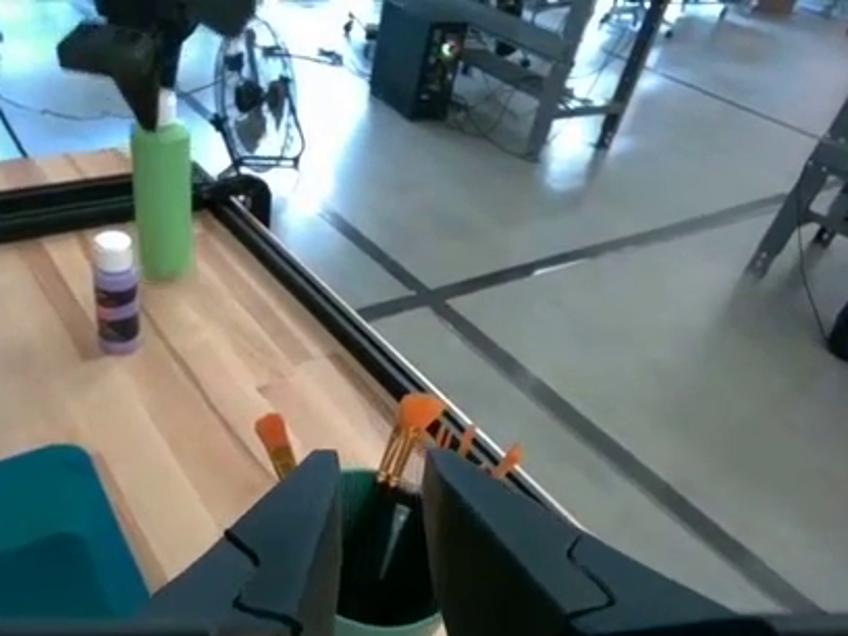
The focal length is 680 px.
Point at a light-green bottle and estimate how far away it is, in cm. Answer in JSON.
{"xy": [161, 148], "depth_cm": 54.9}
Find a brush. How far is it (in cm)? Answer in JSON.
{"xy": [273, 429], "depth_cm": 28.3}
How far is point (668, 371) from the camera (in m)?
2.105
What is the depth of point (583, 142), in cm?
355.1
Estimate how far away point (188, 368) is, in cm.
55.3
